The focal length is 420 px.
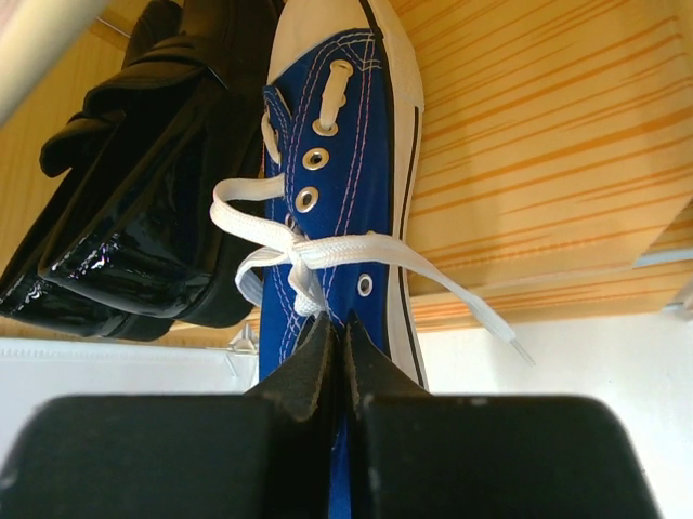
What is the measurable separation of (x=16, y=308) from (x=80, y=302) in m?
0.034

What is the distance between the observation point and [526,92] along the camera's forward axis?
0.594 ft

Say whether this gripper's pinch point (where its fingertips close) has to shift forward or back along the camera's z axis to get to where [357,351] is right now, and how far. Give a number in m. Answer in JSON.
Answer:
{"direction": "back", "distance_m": 0.045}

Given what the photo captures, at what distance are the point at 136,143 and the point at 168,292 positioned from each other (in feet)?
0.289

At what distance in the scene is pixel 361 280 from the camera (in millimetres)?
140

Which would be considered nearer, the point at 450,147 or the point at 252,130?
the point at 450,147

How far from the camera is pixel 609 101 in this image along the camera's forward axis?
159 mm

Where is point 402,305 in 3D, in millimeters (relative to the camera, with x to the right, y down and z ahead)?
(21, 17, 157)

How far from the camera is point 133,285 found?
22.5 cm

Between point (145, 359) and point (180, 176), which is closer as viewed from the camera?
point (180, 176)

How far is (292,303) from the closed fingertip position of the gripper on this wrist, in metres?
0.017

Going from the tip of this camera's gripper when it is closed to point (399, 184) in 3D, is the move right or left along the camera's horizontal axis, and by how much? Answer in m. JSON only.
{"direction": "right", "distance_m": 0.023}

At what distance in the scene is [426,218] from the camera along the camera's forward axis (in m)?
0.201

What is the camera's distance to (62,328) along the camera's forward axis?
0.278 meters

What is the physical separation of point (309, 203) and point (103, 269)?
0.428 feet

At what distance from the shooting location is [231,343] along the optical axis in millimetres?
449

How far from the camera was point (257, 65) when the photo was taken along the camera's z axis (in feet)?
0.894

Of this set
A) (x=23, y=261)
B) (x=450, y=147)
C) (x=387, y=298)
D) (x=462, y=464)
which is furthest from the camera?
(x=23, y=261)

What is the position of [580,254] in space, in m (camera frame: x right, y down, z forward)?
(0.087, -0.002, 0.155)

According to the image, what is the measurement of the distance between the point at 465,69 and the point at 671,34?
8.0cm

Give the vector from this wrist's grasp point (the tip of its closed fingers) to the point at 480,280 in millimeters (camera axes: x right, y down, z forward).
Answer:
(59, -12, 30)

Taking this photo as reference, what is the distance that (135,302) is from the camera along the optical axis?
0.764 ft

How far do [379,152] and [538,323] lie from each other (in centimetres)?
21.1

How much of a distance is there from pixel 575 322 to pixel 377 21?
0.760 feet

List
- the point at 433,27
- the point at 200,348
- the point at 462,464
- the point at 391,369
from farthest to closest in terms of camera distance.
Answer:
the point at 200,348 → the point at 433,27 → the point at 391,369 → the point at 462,464

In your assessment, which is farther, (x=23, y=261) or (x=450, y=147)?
(x=23, y=261)

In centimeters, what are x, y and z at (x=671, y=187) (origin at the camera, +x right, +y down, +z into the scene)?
(11.0, -2.5, 14.1)
